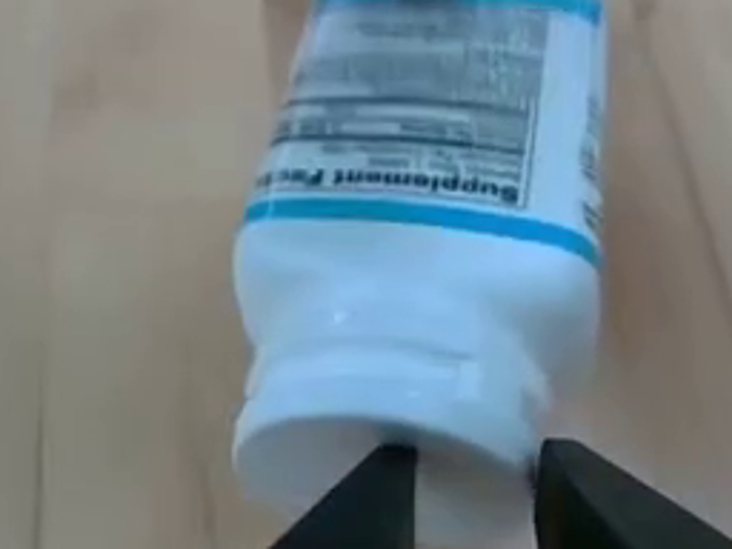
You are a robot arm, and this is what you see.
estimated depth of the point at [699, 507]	0.145 m
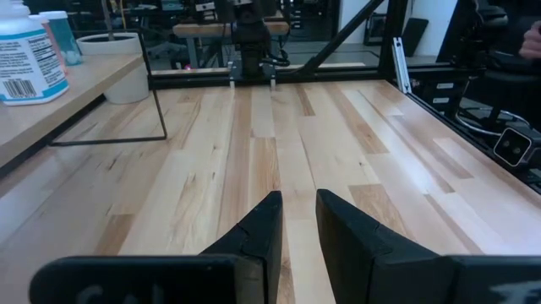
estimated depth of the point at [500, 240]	0.284 m
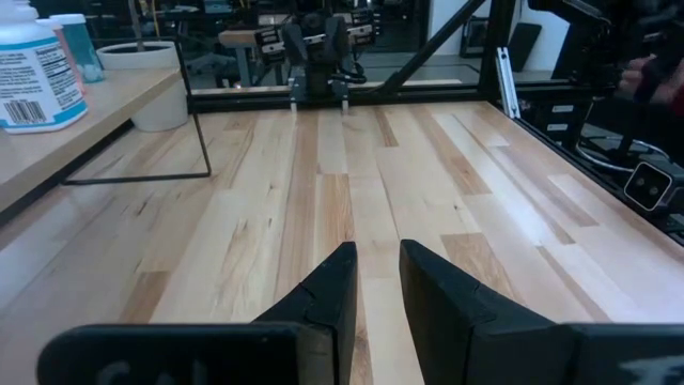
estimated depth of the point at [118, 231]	0.385 m
